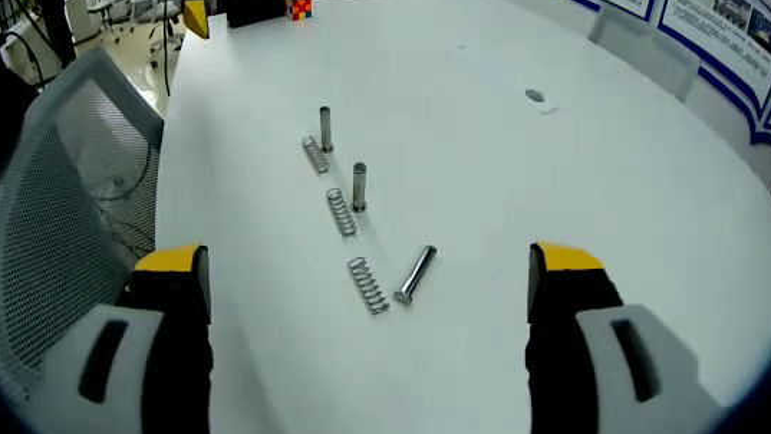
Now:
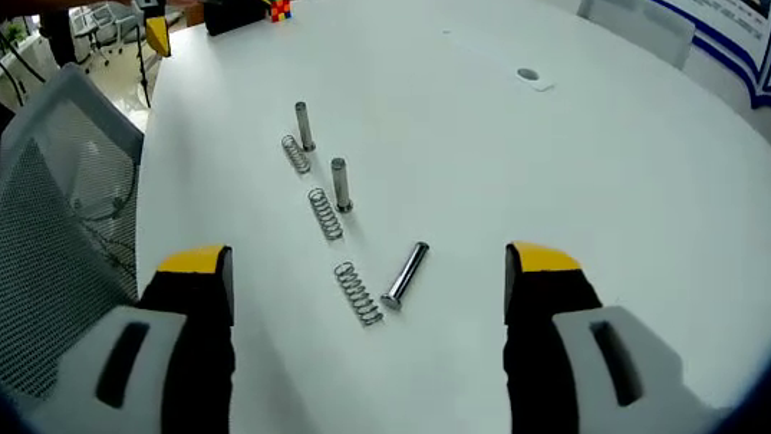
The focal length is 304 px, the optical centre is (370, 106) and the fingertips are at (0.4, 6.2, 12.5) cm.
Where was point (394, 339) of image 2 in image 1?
[402, 330]
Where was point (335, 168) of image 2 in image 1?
[356, 172]
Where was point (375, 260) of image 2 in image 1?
[386, 258]
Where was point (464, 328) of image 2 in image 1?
[470, 326]
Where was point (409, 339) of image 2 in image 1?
[417, 332]
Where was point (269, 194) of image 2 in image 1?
[287, 190]
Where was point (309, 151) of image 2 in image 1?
[327, 152]
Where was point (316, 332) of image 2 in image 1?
[329, 319]
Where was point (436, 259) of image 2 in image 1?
[444, 261]
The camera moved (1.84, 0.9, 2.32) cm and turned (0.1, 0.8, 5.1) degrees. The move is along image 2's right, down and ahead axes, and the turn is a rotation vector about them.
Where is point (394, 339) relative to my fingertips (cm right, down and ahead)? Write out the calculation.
In image 1: (402, 330)
Lens distortion: too large to triangulate
Estimated depth ≈ 16.4 cm
Right of the camera ≈ 1.7 cm
Down from the camera ≈ 16.2 cm
From the fingertips = (right, down, depth) − fingertips = (1.7, 16.2, 16.4) − (0.4, 6.2, 12.5) = (1.3, 10.0, 3.9) cm
Between the fingers? no
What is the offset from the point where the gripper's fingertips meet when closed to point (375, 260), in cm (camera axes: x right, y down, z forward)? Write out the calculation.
In image 1: (386, 258)
Lens distortion: too large to triangulate
Estimated depth ≈ 22.0 cm
Right of the camera ≈ 0.4 cm
Down from the camera ≈ 12.3 cm
From the fingertips = (right, down, depth) − fingertips = (0.4, 12.3, 22.0) − (0.4, 6.2, 12.5) = (0.0, 6.1, 9.5) cm
Between the fingers? no
